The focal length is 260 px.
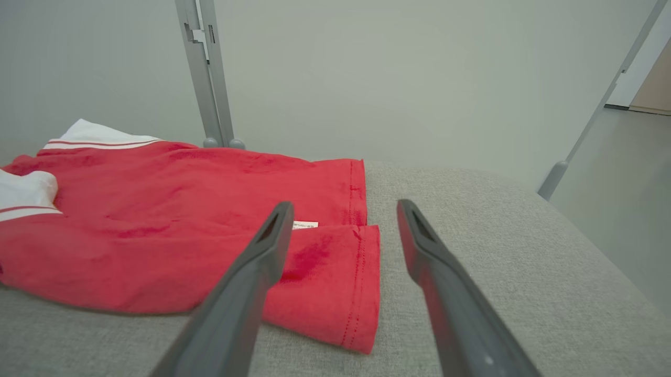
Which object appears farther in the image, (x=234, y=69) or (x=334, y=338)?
(x=234, y=69)

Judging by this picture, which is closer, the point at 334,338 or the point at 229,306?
the point at 229,306

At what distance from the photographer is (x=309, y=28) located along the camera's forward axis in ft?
1.79

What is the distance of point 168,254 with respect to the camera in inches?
6.63

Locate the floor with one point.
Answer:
(618, 210)

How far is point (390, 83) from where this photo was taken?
61.1 centimetres

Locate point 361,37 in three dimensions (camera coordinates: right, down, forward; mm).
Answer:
(57, -327, 556)

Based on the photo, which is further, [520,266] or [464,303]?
[520,266]

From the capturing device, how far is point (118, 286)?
0.523 feet

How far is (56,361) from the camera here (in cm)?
13.7

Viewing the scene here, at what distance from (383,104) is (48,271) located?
626 mm

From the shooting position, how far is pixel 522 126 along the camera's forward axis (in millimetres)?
672

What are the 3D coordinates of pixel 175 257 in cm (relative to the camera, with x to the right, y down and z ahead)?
(-10.4, 4.6, 16.7)

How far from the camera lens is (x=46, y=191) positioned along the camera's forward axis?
237 millimetres

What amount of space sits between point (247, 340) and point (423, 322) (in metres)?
0.15

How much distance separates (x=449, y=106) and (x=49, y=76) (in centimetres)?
97.8

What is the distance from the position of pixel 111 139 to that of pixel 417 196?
0.41 meters

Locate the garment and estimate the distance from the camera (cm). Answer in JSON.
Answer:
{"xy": [172, 230], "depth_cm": 20.1}

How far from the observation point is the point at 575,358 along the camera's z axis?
0.17 meters
